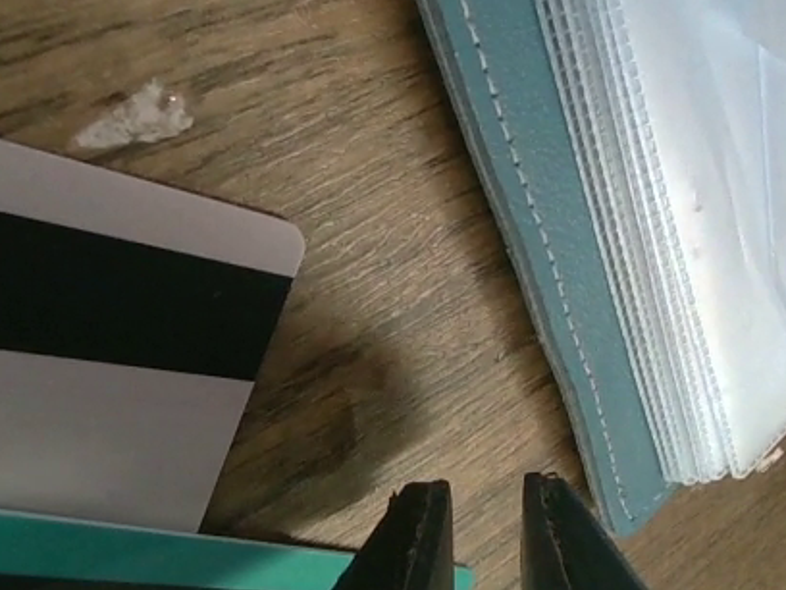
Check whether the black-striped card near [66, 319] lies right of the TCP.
no
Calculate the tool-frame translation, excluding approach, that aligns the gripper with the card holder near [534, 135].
0.5 centimeters to the right / 4.7 centimeters up
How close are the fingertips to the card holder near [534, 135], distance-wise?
4.9 centimeters
